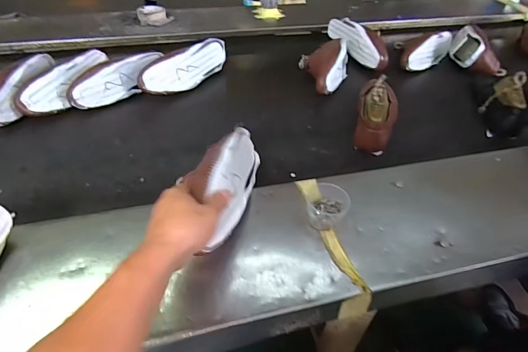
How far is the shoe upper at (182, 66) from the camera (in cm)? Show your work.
Opposite edges: (138, 86), (225, 54)
Actual span ≈ 23.3 cm
Apparent span = √((225 − 138)² + (86 − 54)²) = 93 px
Focal length ≈ 350 px
Depth = focal length × actual span ÷ apparent span = 350 × 23.3 ÷ 93 = 87.7 cm
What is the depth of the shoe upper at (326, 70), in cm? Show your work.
Opposite edges: (328, 41), (328, 94)
Actual span ≈ 14.1 cm
Apparent span = 94 − 41 = 53 px
Depth = focal length × actual span ÷ apparent span = 350 × 14.1 ÷ 53 = 93.1 cm
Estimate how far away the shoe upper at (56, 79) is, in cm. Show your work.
Opposite edges: (19, 109), (107, 57)
Actual span ≈ 23.8 cm
Apparent span = √((107 − 19)² + (109 − 57)²) = 102 px
Depth = focal length × actual span ÷ apparent span = 350 × 23.8 ÷ 102 = 81.7 cm
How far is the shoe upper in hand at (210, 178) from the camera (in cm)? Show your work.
Opposite edges: (243, 127), (202, 252)
Actual span ≈ 19.0 cm
Apparent span = √((243 − 202)² + (252 − 127)²) = 132 px
Depth = focal length × actual span ÷ apparent span = 350 × 19.0 ÷ 132 = 50.4 cm
